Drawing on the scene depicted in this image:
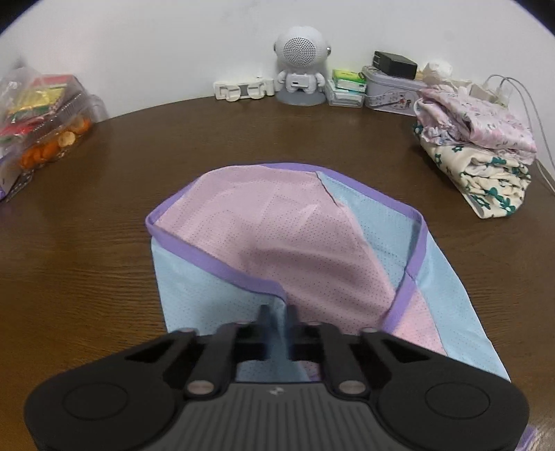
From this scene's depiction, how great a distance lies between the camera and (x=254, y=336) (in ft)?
0.320

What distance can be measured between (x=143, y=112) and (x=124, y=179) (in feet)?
0.735

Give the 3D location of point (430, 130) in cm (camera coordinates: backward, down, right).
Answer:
(-23.4, -13.4, 17.4)

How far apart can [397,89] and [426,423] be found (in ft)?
1.418

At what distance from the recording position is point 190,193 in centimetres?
24.0

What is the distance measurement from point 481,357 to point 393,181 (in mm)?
196

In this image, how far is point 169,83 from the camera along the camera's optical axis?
38.6 centimetres

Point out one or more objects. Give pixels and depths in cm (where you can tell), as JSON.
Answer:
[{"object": "snack bag", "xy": [41, 114]}, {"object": "tin", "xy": [392, 92], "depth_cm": 32.5}, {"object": "robot speaker", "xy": [302, 66], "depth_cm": 31.6}, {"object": "brown table", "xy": [86, 243], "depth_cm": 21.8}, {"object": "white clip", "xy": [242, 91], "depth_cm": 37.6}]

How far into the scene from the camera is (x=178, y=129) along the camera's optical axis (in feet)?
1.107

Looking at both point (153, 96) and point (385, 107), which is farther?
point (153, 96)

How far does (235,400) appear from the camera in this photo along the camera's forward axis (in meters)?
0.055

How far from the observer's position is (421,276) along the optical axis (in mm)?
178

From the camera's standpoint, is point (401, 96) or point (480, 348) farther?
point (401, 96)

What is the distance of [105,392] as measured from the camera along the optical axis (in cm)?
5.0

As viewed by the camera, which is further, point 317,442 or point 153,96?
point 153,96

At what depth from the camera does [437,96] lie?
224 mm

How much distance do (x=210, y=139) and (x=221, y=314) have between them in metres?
0.240

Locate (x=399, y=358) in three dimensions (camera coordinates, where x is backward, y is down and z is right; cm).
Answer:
(-7.3, 3.7, 4.1)
